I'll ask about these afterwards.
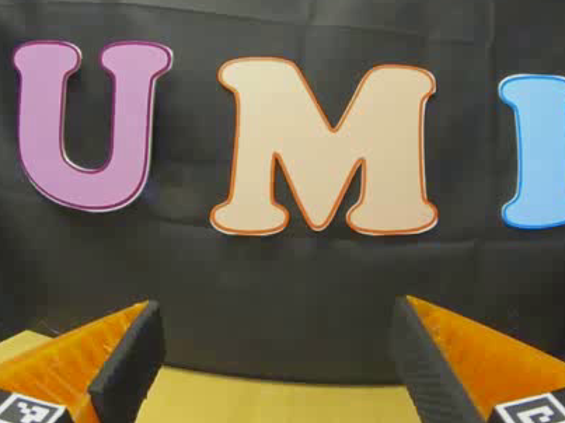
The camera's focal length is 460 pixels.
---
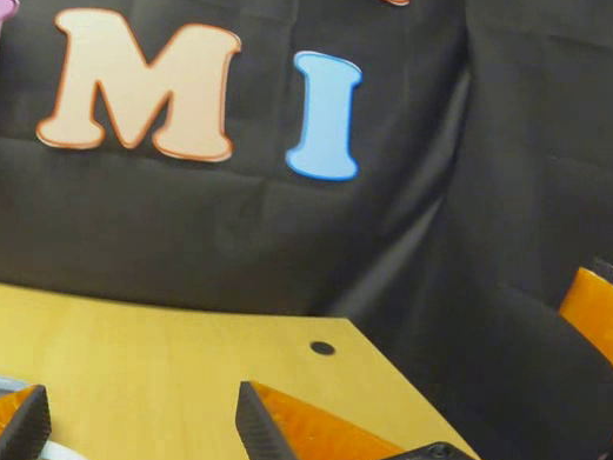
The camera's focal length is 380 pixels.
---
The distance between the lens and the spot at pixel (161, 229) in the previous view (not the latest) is 684 mm.
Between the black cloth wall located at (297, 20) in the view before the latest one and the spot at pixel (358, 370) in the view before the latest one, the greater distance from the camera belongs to the spot at pixel (358, 370) in the view before the latest one.
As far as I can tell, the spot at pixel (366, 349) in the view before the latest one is 723 mm from the camera.
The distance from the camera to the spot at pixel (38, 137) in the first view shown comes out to 659 mm.
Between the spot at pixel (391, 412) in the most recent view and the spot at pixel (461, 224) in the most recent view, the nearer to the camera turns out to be the spot at pixel (391, 412) in the most recent view.
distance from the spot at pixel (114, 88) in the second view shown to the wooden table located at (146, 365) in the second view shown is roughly 513 mm
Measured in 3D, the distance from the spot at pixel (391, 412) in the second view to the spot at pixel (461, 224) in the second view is 498 mm.
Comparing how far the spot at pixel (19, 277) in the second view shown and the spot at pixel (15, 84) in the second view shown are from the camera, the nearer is the spot at pixel (15, 84) in the second view shown.
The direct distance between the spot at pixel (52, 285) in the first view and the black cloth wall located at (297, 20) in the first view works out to 669 mm.
